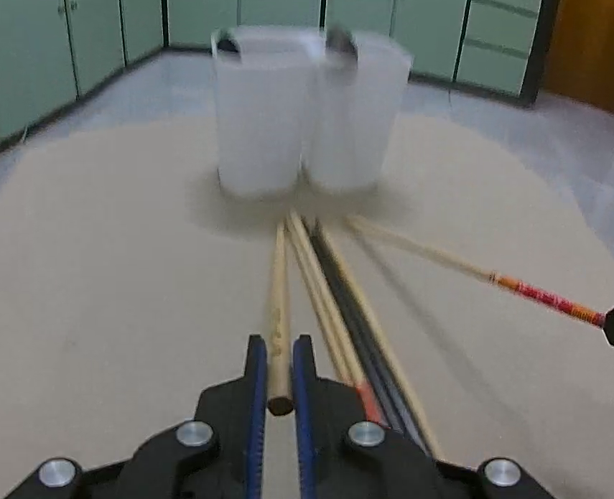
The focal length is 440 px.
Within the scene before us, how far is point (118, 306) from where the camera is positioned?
26.0cm

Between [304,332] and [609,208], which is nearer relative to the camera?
[304,332]

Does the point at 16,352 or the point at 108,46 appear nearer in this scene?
the point at 16,352

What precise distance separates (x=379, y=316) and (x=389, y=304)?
0.54 inches

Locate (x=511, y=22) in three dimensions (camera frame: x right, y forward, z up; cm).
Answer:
(104.0, 182.2, 111.9)

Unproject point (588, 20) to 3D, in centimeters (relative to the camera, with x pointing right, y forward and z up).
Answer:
(180.5, 208.7, 142.1)

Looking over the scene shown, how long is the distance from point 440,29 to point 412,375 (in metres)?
2.172

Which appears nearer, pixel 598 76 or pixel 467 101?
pixel 467 101

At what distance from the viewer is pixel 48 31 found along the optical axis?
1.374m

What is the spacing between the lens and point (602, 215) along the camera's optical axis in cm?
136.6

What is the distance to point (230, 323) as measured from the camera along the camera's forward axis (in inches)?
10.21

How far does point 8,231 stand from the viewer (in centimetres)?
30.5

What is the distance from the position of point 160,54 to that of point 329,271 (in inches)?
98.83

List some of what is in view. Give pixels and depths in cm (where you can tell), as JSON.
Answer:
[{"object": "plain wooden chopstick", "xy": [278, 304]}, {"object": "beige table", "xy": [104, 290], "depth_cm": 26.9}]

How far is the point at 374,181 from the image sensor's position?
38.7cm

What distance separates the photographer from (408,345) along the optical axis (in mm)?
257

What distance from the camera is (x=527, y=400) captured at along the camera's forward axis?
0.228 metres

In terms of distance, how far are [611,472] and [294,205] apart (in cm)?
30.3
